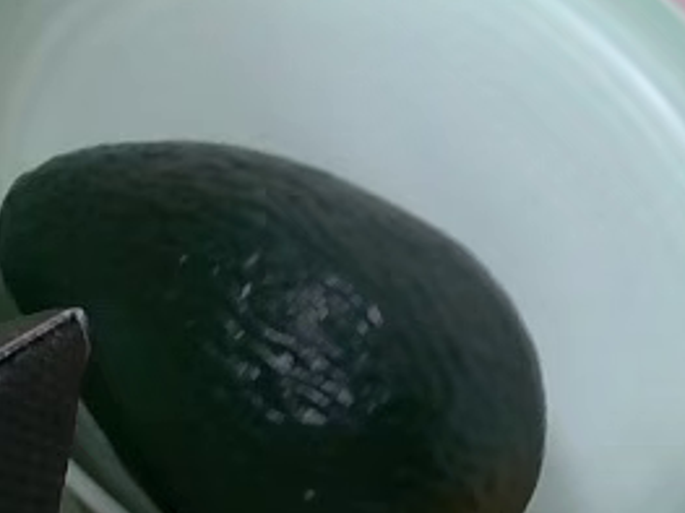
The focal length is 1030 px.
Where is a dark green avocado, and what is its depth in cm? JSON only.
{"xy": [285, 368], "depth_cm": 12.8}
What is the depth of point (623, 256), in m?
0.23
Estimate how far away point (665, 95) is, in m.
0.25
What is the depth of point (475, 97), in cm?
24.4
